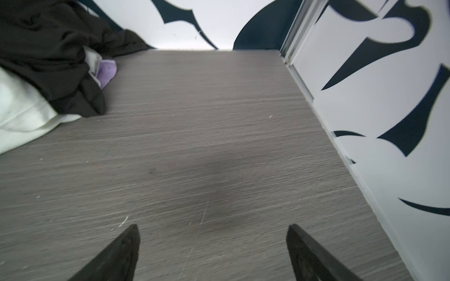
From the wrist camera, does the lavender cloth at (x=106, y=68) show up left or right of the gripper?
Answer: From what I can see, left.
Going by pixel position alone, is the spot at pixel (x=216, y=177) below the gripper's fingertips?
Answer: No.
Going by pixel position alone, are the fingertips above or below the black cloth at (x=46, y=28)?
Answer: The fingertips appear below the black cloth at (x=46, y=28) in the image.
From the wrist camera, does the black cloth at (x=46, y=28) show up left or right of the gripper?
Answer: From what I can see, left.
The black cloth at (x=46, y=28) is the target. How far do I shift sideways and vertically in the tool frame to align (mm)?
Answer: To center the black cloth at (x=46, y=28) on the tool axis, the gripper moves 226 millimetres to the left and 119 millimetres up.
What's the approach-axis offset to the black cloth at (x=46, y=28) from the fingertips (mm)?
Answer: I'd say 194 millimetres.
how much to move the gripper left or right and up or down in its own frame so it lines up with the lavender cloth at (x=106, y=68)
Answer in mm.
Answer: Move the gripper 188 millimetres to the left and 69 millimetres up.
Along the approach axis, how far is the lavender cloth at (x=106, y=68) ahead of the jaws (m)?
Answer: The lavender cloth at (x=106, y=68): 0.240 metres.
